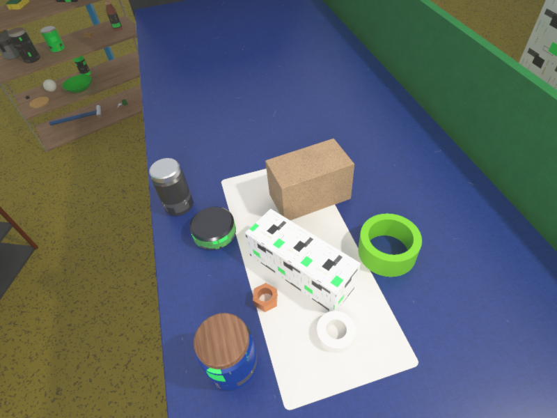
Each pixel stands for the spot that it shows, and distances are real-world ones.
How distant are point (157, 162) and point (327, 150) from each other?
32.9cm

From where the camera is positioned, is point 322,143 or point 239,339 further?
point 322,143

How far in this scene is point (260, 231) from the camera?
26.01 inches

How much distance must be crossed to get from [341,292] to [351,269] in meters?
0.038

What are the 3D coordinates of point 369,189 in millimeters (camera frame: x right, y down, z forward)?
(190, -42, 805)

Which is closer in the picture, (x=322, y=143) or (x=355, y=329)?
(x=355, y=329)

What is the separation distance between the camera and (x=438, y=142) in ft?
2.901

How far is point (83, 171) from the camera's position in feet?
6.865

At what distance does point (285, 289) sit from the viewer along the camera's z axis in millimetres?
665

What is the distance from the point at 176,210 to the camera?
77.5cm

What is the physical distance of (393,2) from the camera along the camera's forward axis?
1032 mm

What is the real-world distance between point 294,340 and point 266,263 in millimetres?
144

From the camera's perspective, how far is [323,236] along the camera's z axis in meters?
0.733

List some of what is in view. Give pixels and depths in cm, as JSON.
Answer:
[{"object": "can", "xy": [213, 228], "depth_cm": 72.0}, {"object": "box", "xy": [310, 179], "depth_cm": 69.8}]

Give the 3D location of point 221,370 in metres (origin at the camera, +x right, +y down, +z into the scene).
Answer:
(-0.075, 0.211, 0.503)

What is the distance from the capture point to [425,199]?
776mm

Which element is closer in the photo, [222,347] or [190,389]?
[222,347]

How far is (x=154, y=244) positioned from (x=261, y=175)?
0.270 meters
